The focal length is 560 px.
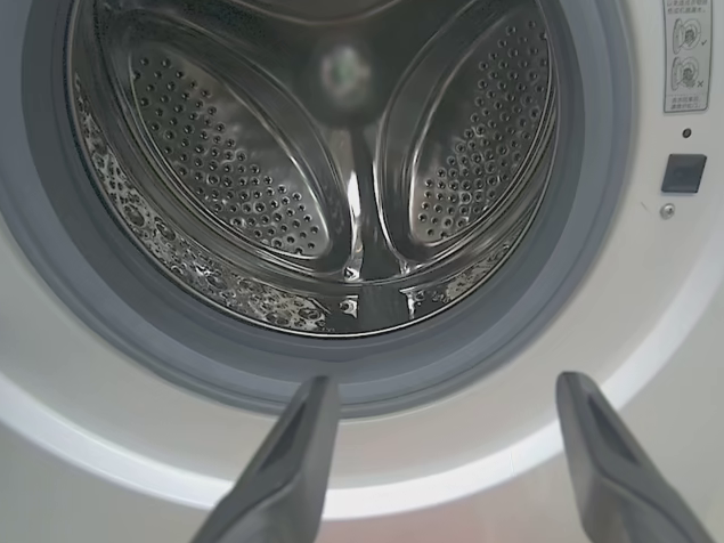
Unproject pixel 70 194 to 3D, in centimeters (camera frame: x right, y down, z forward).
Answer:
(-16.1, -4.2, 33.5)

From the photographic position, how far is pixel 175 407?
372mm

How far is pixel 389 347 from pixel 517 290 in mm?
88

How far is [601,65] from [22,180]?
0.293m

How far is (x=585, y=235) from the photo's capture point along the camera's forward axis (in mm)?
308

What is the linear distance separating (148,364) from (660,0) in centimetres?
34.3

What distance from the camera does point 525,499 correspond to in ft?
1.282

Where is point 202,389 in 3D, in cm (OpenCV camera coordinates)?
(-10.2, 7.7, 36.4)

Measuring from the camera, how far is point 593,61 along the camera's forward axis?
26.4cm

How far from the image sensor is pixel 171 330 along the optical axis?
1.146ft

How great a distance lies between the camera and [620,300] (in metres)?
0.326

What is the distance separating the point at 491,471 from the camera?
0.376 m

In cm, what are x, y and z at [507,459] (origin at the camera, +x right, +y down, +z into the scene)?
(10.2, 13.3, 37.3)

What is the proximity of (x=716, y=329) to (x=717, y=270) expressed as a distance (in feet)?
0.145

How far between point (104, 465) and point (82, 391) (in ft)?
0.167

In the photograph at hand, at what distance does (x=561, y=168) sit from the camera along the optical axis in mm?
298

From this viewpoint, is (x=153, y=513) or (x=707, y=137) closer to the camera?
(x=707, y=137)

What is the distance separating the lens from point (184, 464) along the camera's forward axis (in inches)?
15.04

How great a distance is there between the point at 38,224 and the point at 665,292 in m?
0.352
